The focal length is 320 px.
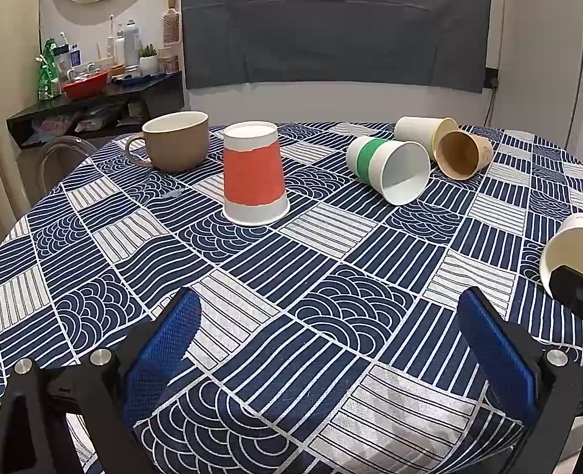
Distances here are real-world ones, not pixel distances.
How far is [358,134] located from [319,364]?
1.522ft

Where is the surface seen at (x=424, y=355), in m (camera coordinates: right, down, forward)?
(0.087, 0.083, 0.192)

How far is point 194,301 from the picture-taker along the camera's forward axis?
114 millimetres

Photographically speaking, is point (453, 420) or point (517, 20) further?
point (517, 20)

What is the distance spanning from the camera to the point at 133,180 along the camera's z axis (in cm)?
42.1

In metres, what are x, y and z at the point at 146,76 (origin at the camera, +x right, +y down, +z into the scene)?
(-0.488, -0.499, 0.865)

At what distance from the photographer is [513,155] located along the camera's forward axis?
49.1 cm

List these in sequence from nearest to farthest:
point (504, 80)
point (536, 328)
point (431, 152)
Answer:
point (536, 328) → point (431, 152) → point (504, 80)

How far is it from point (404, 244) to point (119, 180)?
1.307ft

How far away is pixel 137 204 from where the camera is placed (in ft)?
1.179

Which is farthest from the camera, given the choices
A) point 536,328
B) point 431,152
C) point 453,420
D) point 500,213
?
point 431,152

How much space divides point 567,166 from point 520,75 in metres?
0.675

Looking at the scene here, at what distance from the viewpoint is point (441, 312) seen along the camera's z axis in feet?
0.726

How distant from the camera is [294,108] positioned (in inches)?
42.98

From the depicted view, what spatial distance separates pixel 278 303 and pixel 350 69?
1.021 m

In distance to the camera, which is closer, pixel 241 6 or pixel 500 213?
pixel 500 213

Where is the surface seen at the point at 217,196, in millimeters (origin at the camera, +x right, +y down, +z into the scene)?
(-89, -47, 376)

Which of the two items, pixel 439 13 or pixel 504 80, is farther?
pixel 504 80

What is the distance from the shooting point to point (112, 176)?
433mm

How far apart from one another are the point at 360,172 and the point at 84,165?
45.7cm

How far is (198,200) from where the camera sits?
0.370m

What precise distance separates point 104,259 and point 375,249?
0.865ft

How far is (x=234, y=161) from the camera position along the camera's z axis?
0.296 meters
